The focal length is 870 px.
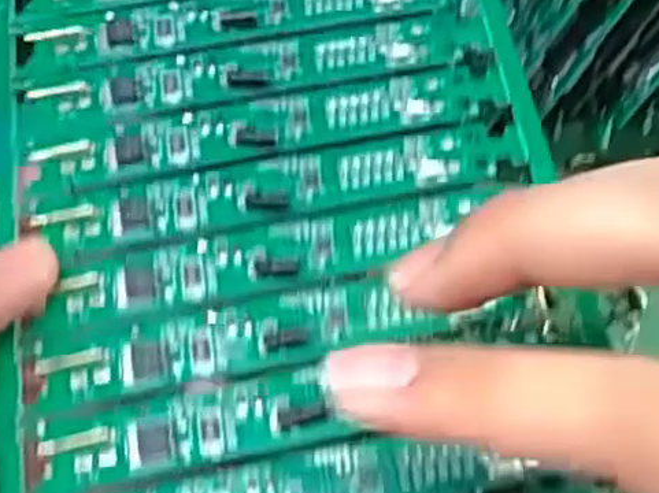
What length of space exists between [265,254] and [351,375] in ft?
0.230

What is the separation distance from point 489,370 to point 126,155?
4.50 inches

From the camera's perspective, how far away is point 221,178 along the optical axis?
198mm

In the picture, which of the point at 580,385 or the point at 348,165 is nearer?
the point at 580,385

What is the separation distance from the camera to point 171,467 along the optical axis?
6.69 inches

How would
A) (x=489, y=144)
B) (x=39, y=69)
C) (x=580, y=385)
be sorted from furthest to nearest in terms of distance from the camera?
1. (x=39, y=69)
2. (x=489, y=144)
3. (x=580, y=385)

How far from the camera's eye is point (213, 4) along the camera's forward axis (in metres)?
0.222

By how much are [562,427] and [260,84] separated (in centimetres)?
12.6

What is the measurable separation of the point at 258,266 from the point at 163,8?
75mm

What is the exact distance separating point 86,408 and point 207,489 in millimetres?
30

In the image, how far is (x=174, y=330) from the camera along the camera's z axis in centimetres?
18.3

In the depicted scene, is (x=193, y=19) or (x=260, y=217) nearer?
(x=260, y=217)

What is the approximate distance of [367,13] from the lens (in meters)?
0.218

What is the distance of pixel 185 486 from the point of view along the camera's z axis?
0.552ft

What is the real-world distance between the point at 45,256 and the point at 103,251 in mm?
11

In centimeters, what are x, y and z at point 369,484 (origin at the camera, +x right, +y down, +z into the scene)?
(0.8, 4.5, 16.5)

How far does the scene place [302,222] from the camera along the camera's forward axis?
0.629 ft

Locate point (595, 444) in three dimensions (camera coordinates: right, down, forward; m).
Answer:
(0.034, 0.025, 0.108)

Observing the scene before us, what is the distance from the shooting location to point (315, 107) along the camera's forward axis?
0.205 m

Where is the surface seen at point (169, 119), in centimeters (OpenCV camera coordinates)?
(-3.5, -2.9, 20.7)

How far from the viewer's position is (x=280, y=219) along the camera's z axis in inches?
7.58

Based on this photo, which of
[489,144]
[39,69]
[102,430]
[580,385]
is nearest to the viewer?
[580,385]
